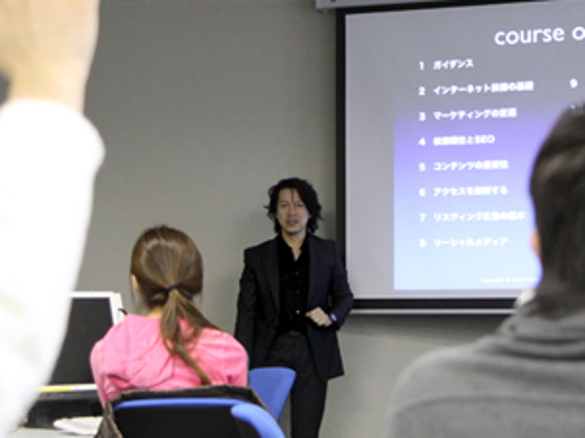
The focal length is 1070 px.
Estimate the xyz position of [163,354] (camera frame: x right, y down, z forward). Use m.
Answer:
(-0.36, 0.37, 2.92)

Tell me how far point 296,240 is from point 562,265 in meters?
4.49

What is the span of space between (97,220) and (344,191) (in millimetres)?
1430

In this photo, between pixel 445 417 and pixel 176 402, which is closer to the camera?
pixel 445 417

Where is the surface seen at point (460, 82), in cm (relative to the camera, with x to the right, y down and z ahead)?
(86, -70, 560)

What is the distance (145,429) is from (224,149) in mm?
3428

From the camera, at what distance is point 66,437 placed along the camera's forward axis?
3064mm

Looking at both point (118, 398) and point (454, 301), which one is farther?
point (454, 301)

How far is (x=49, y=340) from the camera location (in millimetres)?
609

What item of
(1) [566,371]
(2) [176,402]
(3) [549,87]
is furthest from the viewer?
(3) [549,87]

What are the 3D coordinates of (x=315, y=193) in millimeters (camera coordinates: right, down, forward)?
(121, -130, 5693)

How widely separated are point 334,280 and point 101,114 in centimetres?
170

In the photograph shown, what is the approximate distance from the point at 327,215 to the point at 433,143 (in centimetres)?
71

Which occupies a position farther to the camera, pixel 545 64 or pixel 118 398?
pixel 545 64

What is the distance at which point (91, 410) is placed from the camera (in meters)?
3.62

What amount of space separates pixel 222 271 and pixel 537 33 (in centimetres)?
210

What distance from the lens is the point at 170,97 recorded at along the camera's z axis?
610 centimetres

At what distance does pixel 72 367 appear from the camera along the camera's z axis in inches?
137

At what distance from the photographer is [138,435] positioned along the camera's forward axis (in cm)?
277

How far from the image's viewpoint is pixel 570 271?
42.0 inches

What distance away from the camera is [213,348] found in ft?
9.78

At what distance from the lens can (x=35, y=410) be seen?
11.4ft

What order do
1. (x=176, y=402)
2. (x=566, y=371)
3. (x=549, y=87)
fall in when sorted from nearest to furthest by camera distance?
(x=566, y=371) < (x=176, y=402) < (x=549, y=87)
